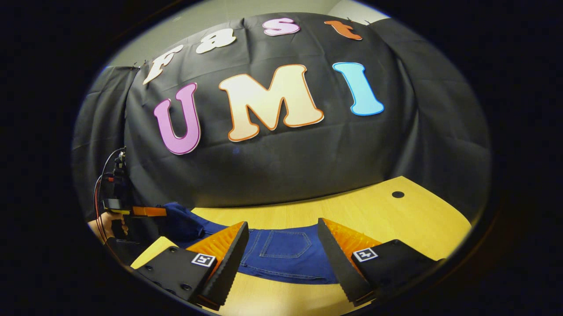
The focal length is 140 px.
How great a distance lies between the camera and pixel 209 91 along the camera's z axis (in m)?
0.47

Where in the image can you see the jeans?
[286,254]

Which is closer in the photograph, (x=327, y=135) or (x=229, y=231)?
(x=229, y=231)

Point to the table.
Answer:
(395, 220)

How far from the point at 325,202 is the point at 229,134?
49.6 centimetres

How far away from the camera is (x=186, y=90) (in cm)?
40.7

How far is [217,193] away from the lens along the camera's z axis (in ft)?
1.95

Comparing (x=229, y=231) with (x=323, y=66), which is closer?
(x=229, y=231)

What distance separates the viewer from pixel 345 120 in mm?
485

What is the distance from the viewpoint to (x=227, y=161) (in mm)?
533

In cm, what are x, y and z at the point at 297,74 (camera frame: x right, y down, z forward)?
(6.2, -39.9, 46.2)

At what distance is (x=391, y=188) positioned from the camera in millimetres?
475

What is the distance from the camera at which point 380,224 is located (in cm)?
31.7

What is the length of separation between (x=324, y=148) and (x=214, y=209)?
642 mm

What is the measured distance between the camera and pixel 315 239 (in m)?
0.31

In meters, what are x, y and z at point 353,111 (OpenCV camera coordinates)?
(0.283, -0.226, 0.472)

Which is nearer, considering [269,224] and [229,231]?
[229,231]

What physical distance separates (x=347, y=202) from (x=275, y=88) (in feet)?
1.91

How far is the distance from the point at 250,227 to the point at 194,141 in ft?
1.47
